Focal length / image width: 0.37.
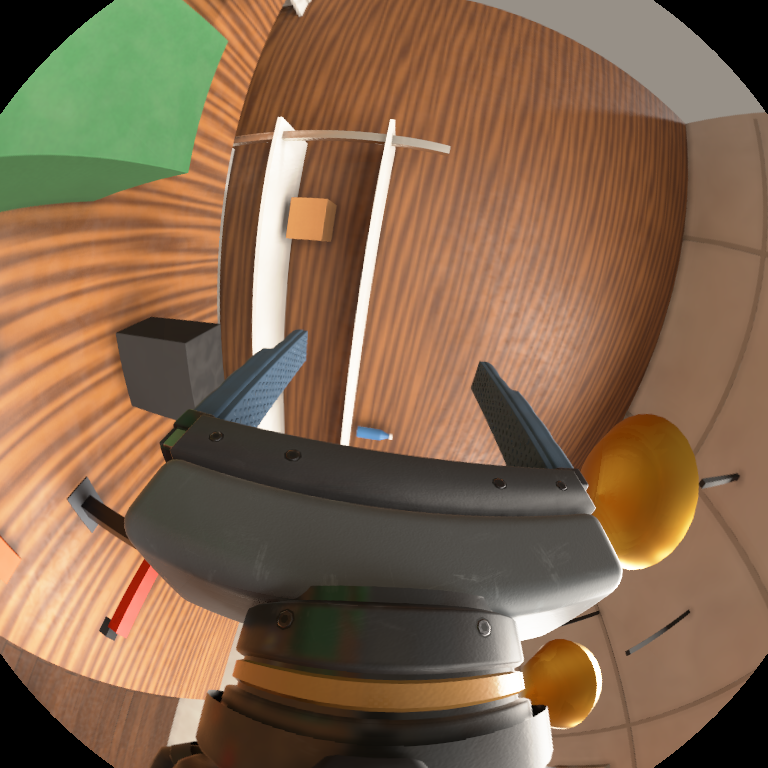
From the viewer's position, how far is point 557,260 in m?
1.02

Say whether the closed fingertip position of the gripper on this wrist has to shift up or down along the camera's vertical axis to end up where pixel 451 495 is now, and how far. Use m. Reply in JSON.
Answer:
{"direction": "down", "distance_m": 0.047}

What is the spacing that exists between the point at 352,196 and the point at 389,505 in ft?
3.94

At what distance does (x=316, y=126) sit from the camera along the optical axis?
2.656 feet

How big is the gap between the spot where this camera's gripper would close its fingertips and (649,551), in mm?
612

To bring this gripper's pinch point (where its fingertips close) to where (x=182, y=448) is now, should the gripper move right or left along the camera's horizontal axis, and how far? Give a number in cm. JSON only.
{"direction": "left", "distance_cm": 6.1}

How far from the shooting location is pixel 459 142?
2.717 ft

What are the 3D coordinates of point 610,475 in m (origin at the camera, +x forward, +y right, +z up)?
(0.419, 0.455, -0.184)

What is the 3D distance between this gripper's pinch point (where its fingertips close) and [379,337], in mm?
1045

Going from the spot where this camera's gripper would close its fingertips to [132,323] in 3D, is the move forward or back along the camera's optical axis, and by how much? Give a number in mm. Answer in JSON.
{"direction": "forward", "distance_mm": 271}

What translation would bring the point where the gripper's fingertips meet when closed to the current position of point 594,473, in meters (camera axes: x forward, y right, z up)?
(0.268, 0.452, -0.213)

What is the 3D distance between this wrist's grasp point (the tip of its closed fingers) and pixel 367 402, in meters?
1.19

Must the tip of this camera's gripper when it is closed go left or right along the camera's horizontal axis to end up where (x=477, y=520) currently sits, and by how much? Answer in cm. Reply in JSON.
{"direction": "right", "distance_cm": 1.6}

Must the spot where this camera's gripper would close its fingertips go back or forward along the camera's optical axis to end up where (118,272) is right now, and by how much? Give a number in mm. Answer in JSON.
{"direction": "forward", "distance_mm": 183}

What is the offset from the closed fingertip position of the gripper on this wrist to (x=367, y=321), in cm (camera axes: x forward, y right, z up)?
(99.7, -7.8, 25.3)

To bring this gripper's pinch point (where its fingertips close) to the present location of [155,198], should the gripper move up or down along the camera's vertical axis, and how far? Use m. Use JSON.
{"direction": "up", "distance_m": 0.430}

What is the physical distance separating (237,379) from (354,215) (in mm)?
1113

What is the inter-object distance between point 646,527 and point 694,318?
4.785 feet

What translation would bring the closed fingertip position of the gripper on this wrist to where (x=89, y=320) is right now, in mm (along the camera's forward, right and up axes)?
(133, -608, 112)

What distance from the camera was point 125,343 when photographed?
401mm
